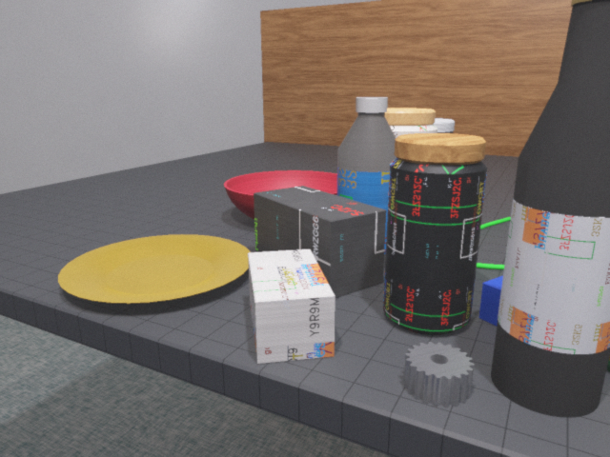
Please verify whether the lens is less than 90 cm from the plate at (154, 268). Answer in JSON.
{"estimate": true}
Give me the range from the camera to the box at (290, 307). (in centimeters) Answer in JSON.
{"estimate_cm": 30.4}
How far does the gear at (438, 374) lie from the point of view of this shot, in centimeters? Answer in JSON.
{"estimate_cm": 26.8}
Report the depth value at the surface at (29, 301). (in centimeters) Answer in JSON.
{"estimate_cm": 41.2}
How long would a straight line from the box at (290, 307) to the gear at (438, 374) be, in centimeters? Answer in JSON.
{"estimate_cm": 9.8}
